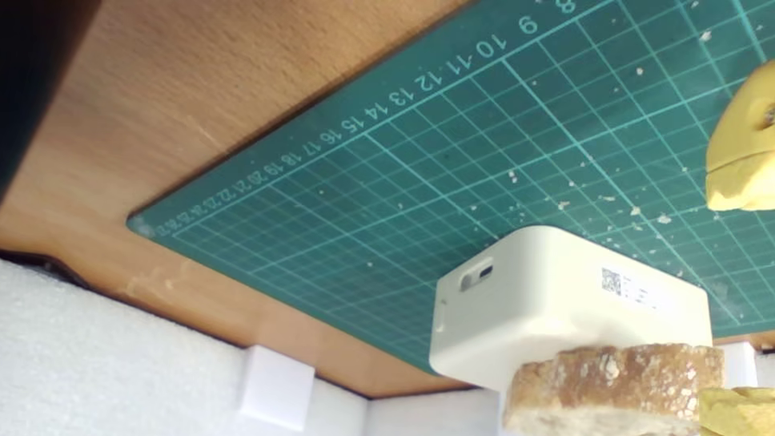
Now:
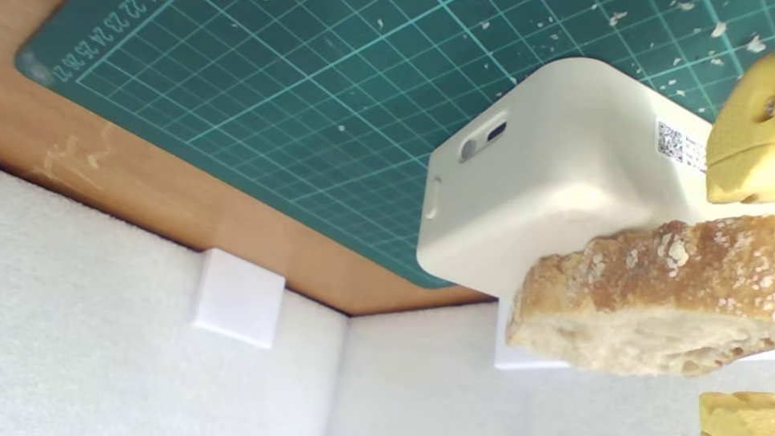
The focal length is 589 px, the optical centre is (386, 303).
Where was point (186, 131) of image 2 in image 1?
[250, 266]
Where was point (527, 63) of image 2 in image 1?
[504, 228]
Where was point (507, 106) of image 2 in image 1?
[493, 254]
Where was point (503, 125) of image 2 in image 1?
[491, 267]
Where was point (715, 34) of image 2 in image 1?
[633, 213]
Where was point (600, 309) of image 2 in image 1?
[565, 406]
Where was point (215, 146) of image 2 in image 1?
[271, 275]
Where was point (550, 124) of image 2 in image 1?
[522, 274]
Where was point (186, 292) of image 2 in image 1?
[234, 384]
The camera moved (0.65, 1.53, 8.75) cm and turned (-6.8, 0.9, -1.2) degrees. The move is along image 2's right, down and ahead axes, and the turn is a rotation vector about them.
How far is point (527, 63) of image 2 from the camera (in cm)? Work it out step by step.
Same point in image 1: (504, 228)
Lens distortion: small
Without the rotation = (504, 228) rotated by (6.8, -0.9, 1.2) degrees = (499, 158)
Disparity in y = 158 - 63 = 95 px
Pixels from centre = 158 - 303 = -145 px
Depth = (focal length · move down - pixels from centre · move ahead) / disparity = (589 · 1.53 - (-145) · 8.75) / 95 = (901.17 - (-1268.75)) / 95 = 2169.92 / 95 = 22.8 cm
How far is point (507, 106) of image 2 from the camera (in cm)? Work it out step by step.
Same point in image 1: (493, 254)
Lens distortion: small
Without the rotation = (493, 254) rotated by (6.8, -0.9, 1.2) degrees = (487, 185)
Disparity in y = 185 - 106 = 79 px
Pixels from centre = 185 - 303 = -118 px
Depth = (focal length · move down - pixels from centre · move ahead) / disparity = (589 · 1.53 - (-118) · 8.75) / 79 = (901.17 - (-1032.5)) / 79 = 1933.67 / 79 = 24.5 cm
